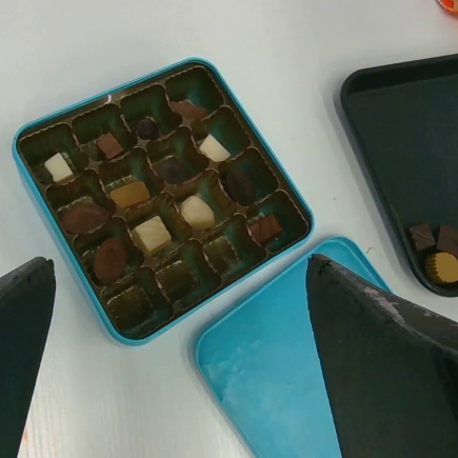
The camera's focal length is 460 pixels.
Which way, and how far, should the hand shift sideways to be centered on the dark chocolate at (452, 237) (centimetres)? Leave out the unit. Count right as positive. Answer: +25.9
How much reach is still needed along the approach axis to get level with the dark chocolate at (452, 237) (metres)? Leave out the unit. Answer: 0.170
